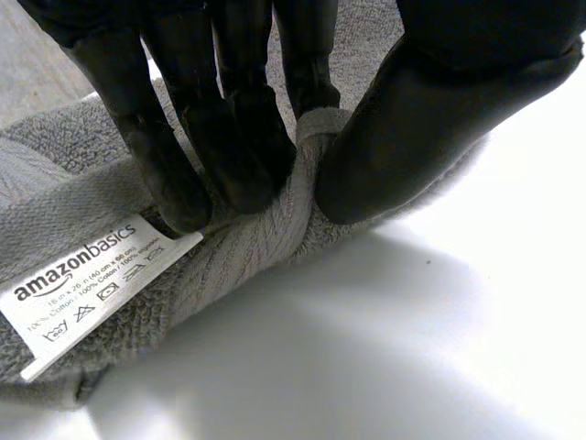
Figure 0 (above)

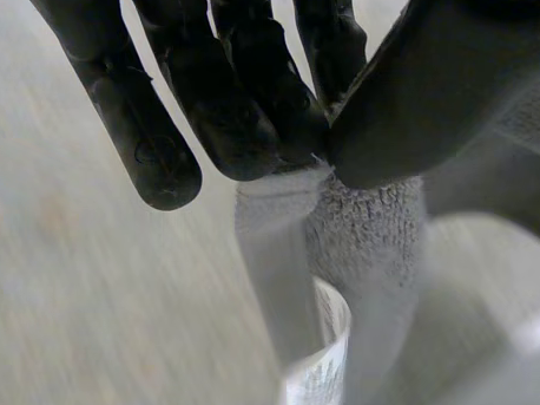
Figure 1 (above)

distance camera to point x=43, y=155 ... 50.5 cm
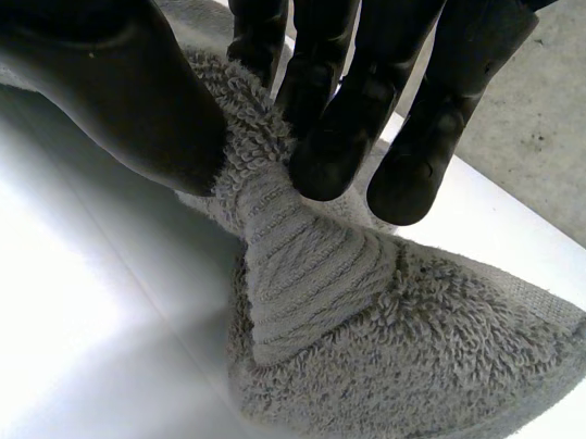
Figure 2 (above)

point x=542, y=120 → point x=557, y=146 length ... 3.7 cm
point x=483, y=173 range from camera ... 61.0 cm
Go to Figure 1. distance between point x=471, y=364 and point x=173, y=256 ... 42.8 cm
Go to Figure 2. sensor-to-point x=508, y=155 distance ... 58.8 cm
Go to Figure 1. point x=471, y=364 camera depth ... 61.9 cm
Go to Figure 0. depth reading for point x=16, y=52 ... 53.2 cm
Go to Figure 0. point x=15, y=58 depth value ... 53.3 cm
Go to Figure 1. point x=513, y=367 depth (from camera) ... 59.9 cm
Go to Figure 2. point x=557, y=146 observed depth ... 55.1 cm
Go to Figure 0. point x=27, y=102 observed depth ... 55.5 cm
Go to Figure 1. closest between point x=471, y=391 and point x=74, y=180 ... point x=74, y=180
